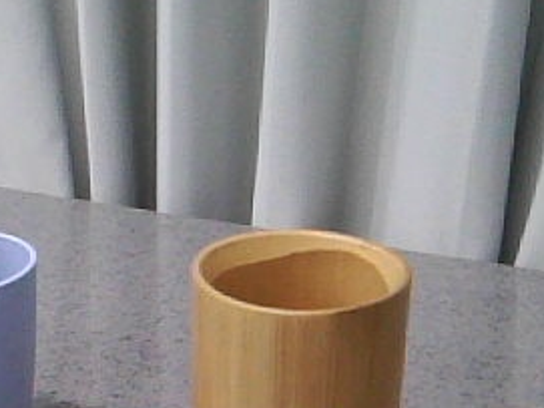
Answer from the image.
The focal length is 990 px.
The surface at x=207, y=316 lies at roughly 34 cm from the camera.
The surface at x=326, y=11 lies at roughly 74 cm from the camera.
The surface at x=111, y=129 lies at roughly 82 cm from the camera.
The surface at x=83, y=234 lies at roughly 76 cm from the camera.
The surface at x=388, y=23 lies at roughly 74 cm from the camera.
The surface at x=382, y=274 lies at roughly 38 cm from the camera.
